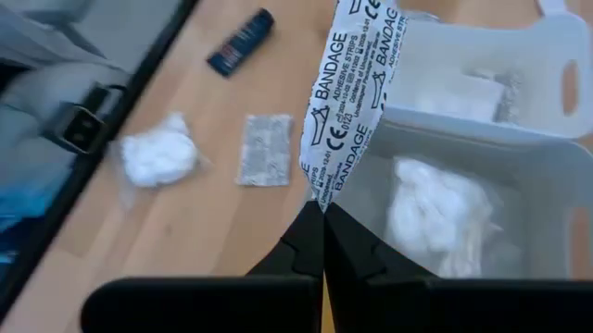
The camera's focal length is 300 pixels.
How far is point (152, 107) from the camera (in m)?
0.390
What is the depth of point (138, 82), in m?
0.407
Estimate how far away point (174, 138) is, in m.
0.340
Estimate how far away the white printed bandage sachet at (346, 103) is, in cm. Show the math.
Physical size ≈ 2.4 cm
Edge pixels: (312, 94), (382, 114)
Size in pixels = √((382 − 312)² + (114 − 94)²) = 73 px
Depth = focal length × physical size / size in pixels = 300 × 2.4 / 73 = 9.9 cm
